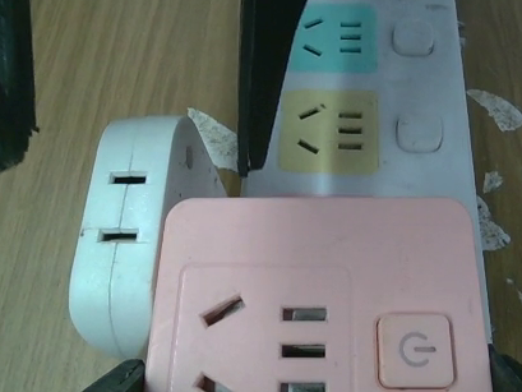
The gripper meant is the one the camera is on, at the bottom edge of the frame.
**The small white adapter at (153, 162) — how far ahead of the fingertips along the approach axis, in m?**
I'd say 0.027 meters.

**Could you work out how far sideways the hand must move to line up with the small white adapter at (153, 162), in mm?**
34 millimeters to the left, more or less.

